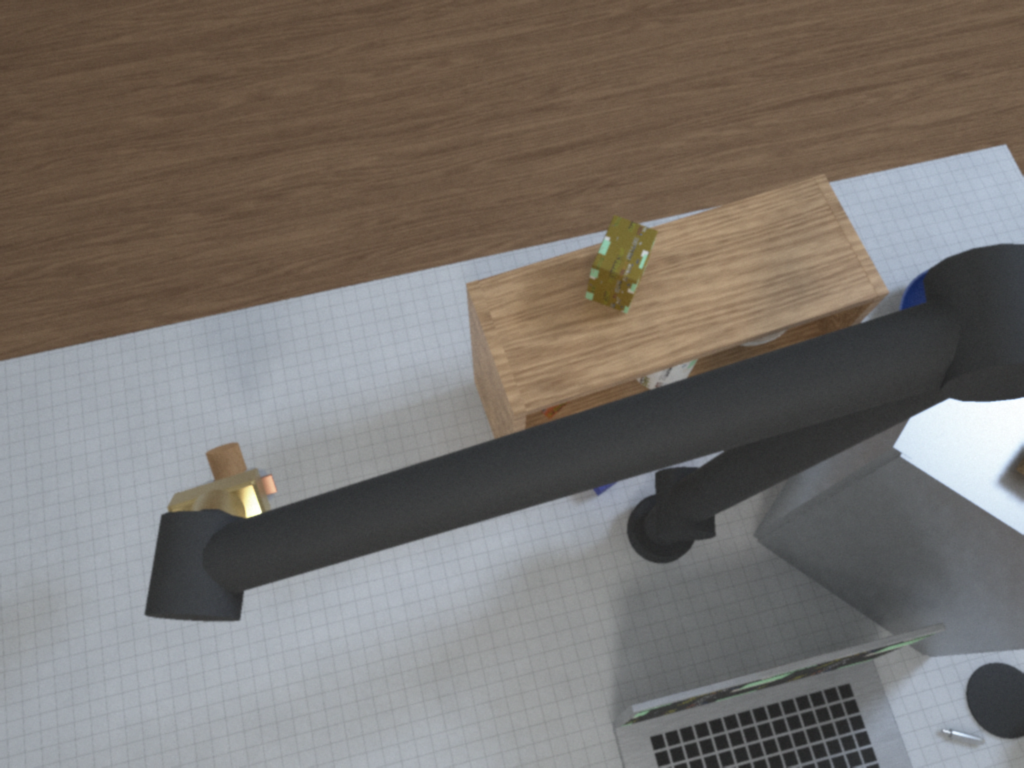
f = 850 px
Prompt: How far back from the lens is the box at (620,263) in inches? Reply in plain English.
Response: Looking through the camera, the box at (620,263) is about 33 inches away.

Prompt: Say whether pixel (803,719) sits closer to the lens than pixel (326,373) does. Reply YES or NO.
Response: YES

Prompt: What depth does the camera see the plug at (963,736) at in inches? Reply in plain English.
Response: The depth at the plug at (963,736) is 41 inches.

Prompt: How much distance separates the camera from pixel (972,709) in inches? Reply in plain English.
Response: In this image, the depth of pixel (972,709) is roughly 42 inches.

Prompt: What depth would a depth sensor at the camera report for pixel (488,263) in inches? Reply in plain English.
Response: Relative to the camera, pixel (488,263) sits at a depth of 50 inches.

Prompt: distance camera pixel (181,425)
Answer in inches. Reply in plain English.
Response: From where the picture was taken, pixel (181,425) is about 47 inches away.

Prompt: Less than 20 inches from the camera: is that where pixel (583,754) is? Reply YES or NO.
Response: NO

Prompt: What's the camera depth reading for pixel (546,664) in inches? Reply in plain English.
Response: From the viewpoint of this photo, pixel (546,664) is 43 inches away.

